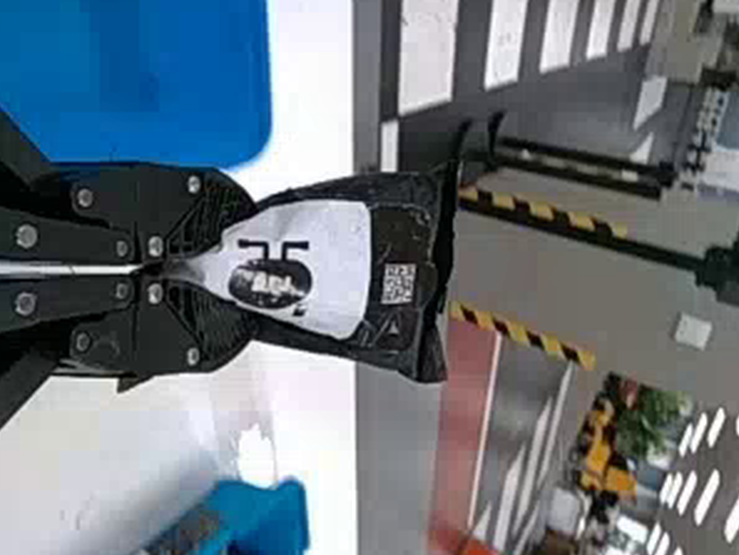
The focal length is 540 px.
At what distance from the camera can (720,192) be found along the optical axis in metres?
9.667

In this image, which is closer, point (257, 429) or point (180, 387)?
point (180, 387)

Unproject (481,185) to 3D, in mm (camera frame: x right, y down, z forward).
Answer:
(561, -460, 2636)

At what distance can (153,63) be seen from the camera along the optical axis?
348 millimetres

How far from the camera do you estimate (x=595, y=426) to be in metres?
9.798

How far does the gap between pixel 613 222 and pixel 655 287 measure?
0.337 metres

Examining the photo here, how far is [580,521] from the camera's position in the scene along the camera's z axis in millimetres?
8925

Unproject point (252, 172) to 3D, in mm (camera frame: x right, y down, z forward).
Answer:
(-93, -85, 447)

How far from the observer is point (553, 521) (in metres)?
9.069

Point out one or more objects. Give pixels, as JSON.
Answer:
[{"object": "packet", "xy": [317, 267]}]

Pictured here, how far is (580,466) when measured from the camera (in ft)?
30.364

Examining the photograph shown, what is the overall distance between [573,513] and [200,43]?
10193mm

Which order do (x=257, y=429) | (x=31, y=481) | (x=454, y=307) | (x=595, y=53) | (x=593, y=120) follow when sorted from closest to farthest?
1. (x=31, y=481)
2. (x=257, y=429)
3. (x=454, y=307)
4. (x=595, y=53)
5. (x=593, y=120)

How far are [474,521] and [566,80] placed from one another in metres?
3.797

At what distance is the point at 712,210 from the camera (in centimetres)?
240.3

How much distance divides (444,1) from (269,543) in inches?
77.35

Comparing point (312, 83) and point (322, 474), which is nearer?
point (312, 83)

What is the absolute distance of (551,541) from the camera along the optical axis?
351.67 inches
